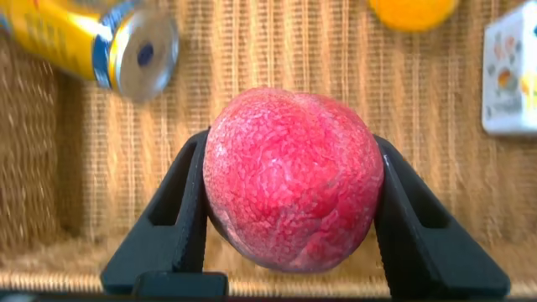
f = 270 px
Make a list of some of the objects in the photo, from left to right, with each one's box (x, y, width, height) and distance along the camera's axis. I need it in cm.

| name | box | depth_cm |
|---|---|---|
| yellow can | [0, 0, 179, 101] | 16.4 |
| white box | [482, 0, 55, 135] | 18.2 |

